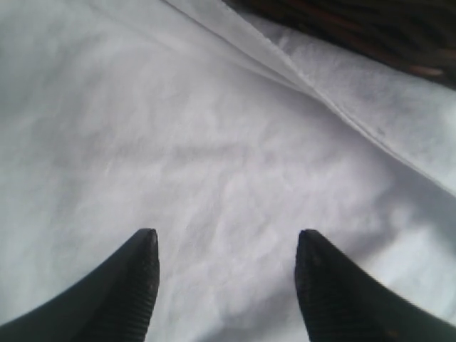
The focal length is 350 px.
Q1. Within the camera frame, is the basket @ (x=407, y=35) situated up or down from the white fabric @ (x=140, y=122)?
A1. up

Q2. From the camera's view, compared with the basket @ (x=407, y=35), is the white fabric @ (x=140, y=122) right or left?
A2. left

